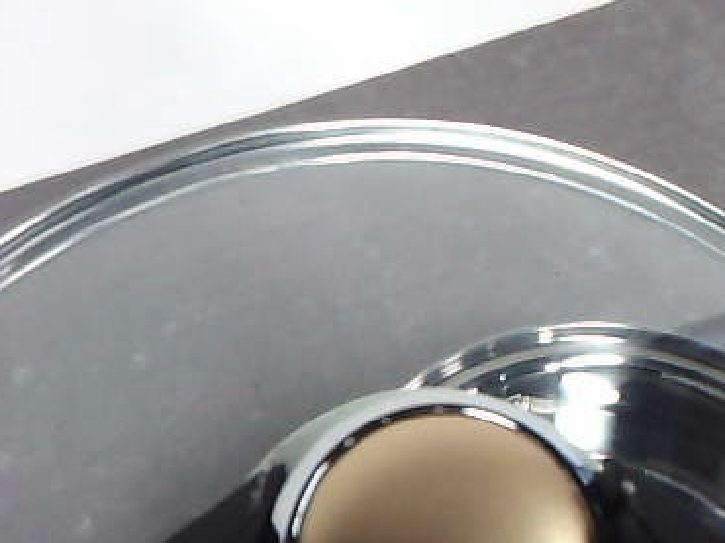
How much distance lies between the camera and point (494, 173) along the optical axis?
20.1 centimetres

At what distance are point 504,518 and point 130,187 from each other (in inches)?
4.86

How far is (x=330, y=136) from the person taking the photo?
0.199 metres

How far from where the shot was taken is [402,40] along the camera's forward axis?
805 mm

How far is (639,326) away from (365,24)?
0.639 m

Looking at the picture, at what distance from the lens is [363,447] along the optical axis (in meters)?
0.110

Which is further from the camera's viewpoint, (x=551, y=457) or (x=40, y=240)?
(x=40, y=240)

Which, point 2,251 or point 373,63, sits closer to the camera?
point 2,251

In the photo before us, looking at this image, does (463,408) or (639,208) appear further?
(639,208)

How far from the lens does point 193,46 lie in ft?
2.425

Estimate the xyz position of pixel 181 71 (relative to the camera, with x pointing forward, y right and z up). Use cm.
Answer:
(74.8, -14.5, 16.2)

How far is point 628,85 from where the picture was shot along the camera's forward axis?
0.774 m

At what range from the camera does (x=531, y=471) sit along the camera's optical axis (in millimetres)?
108

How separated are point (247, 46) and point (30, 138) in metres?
0.186

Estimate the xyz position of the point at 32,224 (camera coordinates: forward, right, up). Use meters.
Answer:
(0.192, -0.068, 0.010)

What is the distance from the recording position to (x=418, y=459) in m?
0.108

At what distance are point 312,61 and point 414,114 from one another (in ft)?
0.322

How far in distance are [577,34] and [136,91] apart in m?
0.404

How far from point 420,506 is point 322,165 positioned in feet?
0.372

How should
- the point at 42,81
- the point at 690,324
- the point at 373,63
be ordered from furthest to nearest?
the point at 373,63 → the point at 42,81 → the point at 690,324

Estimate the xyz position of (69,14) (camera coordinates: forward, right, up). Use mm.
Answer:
(693, -215, 189)

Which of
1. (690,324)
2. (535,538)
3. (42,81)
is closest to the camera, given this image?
(535,538)

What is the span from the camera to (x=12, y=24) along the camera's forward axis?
68.3cm
